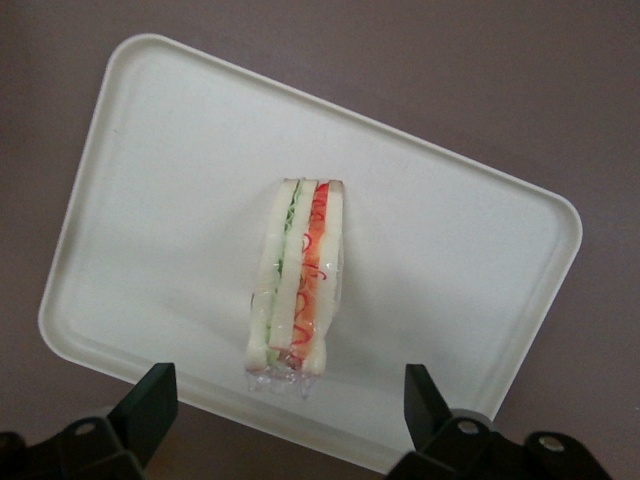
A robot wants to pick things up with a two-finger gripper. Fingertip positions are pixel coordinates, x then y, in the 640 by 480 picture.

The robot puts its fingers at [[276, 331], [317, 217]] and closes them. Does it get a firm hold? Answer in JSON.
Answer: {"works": false, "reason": "finger_hits_object"}

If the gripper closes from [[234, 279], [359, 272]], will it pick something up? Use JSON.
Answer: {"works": true}

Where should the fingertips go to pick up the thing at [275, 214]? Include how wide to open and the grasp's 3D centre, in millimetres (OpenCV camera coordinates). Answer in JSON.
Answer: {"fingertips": [[231, 277], [356, 323]], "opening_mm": 82, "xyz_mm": [-18, 34, 239]}

